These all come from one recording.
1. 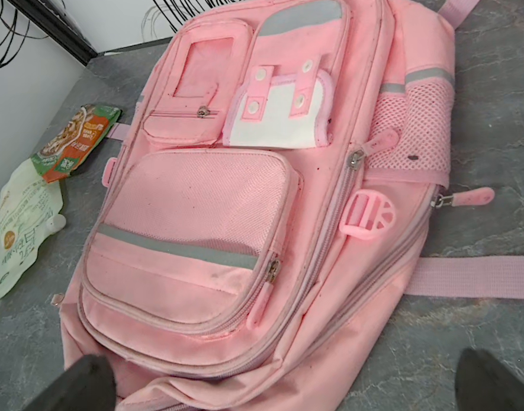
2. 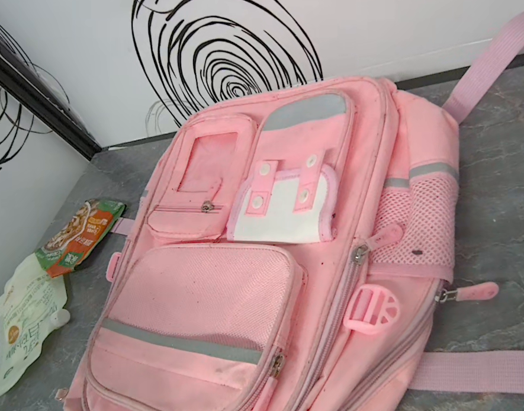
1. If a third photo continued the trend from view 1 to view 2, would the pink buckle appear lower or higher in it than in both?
lower
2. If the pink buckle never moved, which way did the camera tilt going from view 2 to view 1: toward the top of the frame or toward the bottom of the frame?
toward the bottom of the frame
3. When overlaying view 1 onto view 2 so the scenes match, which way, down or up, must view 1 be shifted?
down
